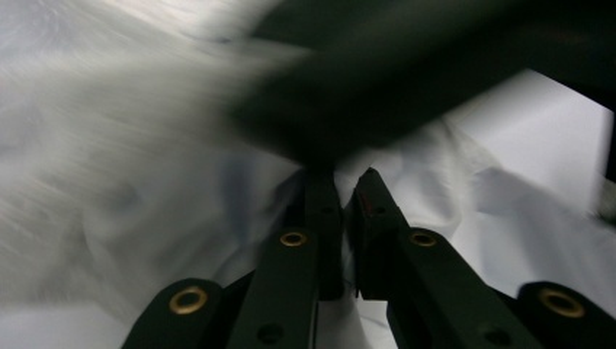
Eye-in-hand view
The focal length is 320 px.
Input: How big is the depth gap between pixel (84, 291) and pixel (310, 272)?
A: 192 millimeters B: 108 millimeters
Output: B
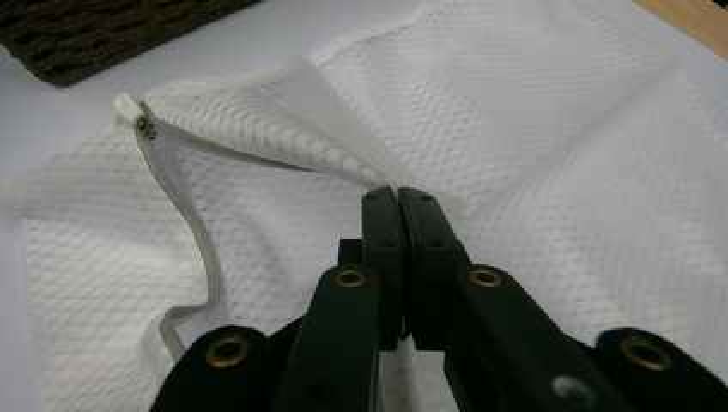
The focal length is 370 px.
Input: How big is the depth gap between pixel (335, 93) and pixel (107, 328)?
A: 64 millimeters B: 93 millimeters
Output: A
